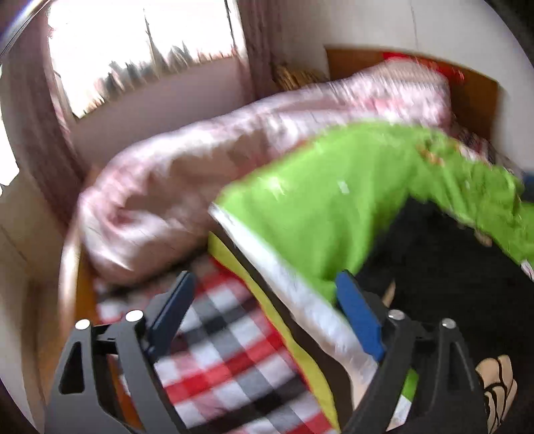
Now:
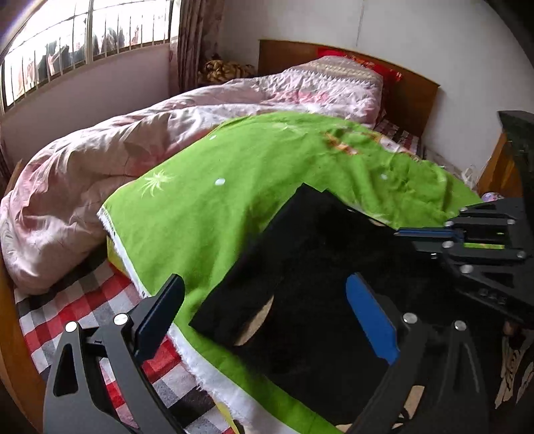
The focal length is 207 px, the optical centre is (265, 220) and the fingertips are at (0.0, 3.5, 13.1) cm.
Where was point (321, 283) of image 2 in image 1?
[429, 272]
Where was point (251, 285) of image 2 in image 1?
[380, 274]
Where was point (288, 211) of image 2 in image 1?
[403, 211]
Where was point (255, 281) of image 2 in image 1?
[384, 269]
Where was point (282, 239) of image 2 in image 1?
[401, 234]
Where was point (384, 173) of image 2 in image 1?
[467, 180]
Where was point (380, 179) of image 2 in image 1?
[465, 186]
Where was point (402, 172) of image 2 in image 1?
[480, 178]
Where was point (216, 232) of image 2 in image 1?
[348, 228]
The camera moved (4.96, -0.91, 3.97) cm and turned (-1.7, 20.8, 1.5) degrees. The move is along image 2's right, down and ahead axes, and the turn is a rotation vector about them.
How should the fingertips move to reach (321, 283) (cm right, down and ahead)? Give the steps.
In image 1: (429, 272)
Lens distortion: too large to triangulate
Depth ≈ 13.8 cm
Right of the camera ≈ 4.0 cm
Down from the camera ≈ 4.5 cm
From the fingertips = (right, down, depth) − fingertips = (4.0, 4.5, 13.8) − (0.0, 3.5, 13.1) = (4.0, 1.0, 0.7) cm
If I closed now, would that point be between the fingertips? maybe
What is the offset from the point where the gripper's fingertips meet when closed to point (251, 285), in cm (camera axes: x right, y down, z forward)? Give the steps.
In image 1: (380, 274)
Lens distortion: too large to triangulate
Depth ≈ 14.0 cm
Right of the camera ≈ -1.0 cm
Down from the camera ≈ 4.6 cm
From the fingertips = (right, down, depth) − fingertips = (-1.0, 4.6, 14.0) − (0.0, 3.5, 13.1) = (-1.0, 1.1, 0.9) cm
If I closed now, would that point be between the fingertips? maybe
